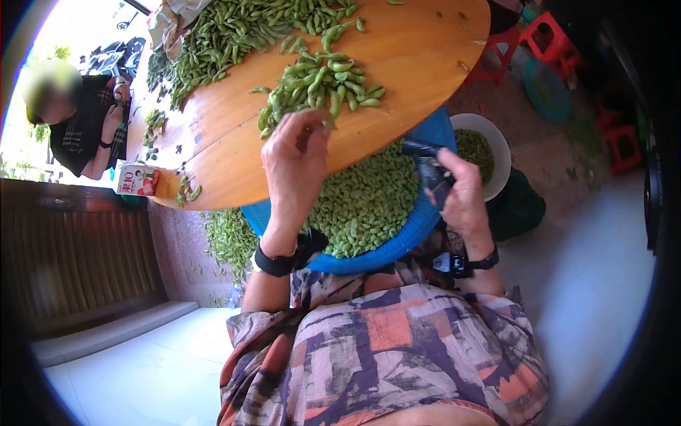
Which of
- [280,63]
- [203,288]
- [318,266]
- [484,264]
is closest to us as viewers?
[484,264]

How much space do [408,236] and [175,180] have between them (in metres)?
0.444

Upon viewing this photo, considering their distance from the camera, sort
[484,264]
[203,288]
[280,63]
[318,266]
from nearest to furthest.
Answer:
1. [484,264]
2. [280,63]
3. [318,266]
4. [203,288]

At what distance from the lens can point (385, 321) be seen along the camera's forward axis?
0.239 meters

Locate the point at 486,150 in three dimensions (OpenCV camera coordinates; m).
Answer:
(0.598, -0.192, 0.653)

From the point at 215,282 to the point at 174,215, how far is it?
0.569m

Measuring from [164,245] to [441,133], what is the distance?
1752mm

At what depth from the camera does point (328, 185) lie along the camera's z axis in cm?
42.1

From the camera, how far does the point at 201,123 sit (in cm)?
34.1

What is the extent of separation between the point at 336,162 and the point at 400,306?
21.0 cm

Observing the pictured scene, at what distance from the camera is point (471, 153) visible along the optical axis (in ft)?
2.207

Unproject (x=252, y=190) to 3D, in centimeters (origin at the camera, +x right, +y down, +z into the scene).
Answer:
(-12.0, -1.7, 32.4)

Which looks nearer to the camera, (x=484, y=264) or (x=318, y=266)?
(x=484, y=264)

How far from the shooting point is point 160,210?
4.256ft

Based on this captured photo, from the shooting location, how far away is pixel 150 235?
123.1 centimetres

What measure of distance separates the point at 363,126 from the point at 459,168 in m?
0.136

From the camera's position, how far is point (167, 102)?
0.386 meters

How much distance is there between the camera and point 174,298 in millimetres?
1223

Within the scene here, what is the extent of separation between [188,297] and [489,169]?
6.164ft

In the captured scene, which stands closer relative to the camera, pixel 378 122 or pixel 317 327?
pixel 317 327

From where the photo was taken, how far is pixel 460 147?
702 millimetres

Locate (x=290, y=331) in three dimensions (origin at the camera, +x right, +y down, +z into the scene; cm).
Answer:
(-5.5, 18.5, 26.6)
